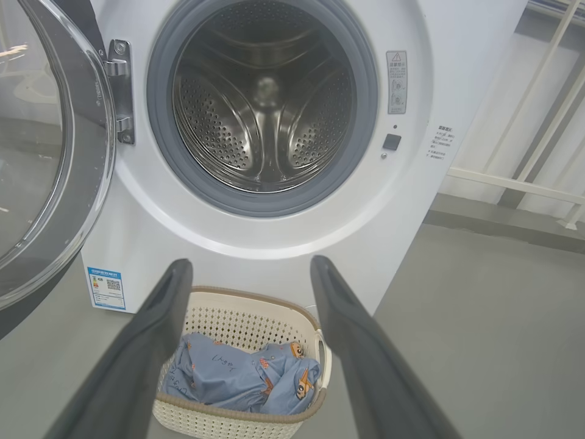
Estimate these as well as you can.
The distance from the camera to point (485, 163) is 137.2 centimeters.
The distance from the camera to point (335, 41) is 37.8 centimeters.
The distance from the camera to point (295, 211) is 50.0 centimeters.
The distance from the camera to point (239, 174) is 49.3 centimeters.
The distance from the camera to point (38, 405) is 41.9 centimeters.
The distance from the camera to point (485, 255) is 119.1 centimeters.
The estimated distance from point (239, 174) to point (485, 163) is 127.6 centimeters.
